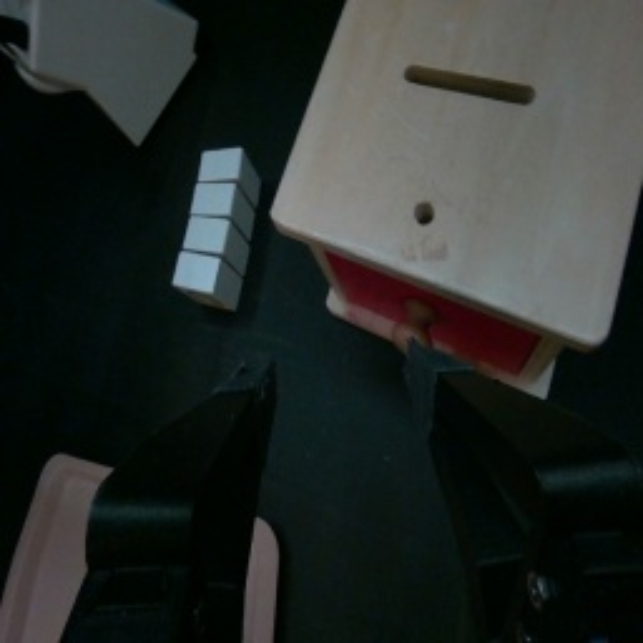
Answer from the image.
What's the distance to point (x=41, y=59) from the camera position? about 0.268 m
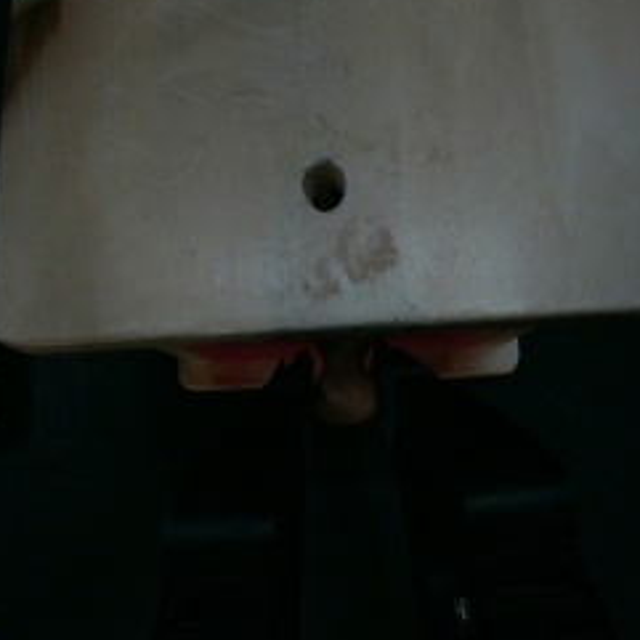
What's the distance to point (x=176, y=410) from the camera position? about 0.168 m
